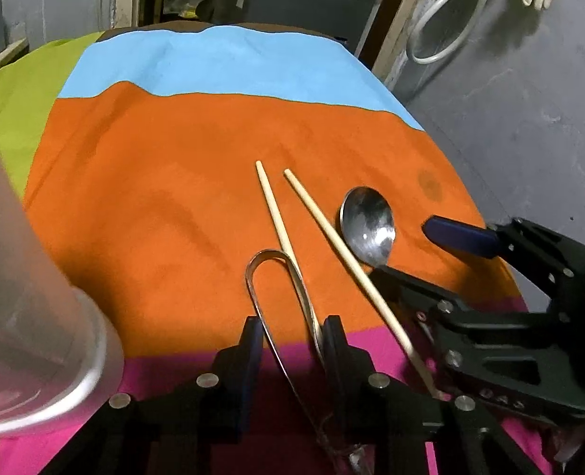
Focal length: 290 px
Let me know the depth of the spoon at <368, 226>. Report lengths in cm. Format: JSON
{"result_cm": 15.8}
Can you tell how far the colourful cloth at <155, 187> is from the camera in cm? Format: JSON
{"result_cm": 14.6}
Estimate depth: the spot at <76, 312>. Report lengths in cm. Format: JSON
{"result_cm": 7.2}
Give the depth of the spot at <126, 115> relative to the camera. Report lengths in cm. Format: JSON
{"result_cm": 16.7}
Would you say the spot at <247, 358> lies more than 4.6 cm from where the camera is? Format: JSON
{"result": true}
Tell me which of the spot at <355, 396> and the spot at <231, 303> is more distant from the lens. Format: JSON
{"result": "spot at <231, 303>"}
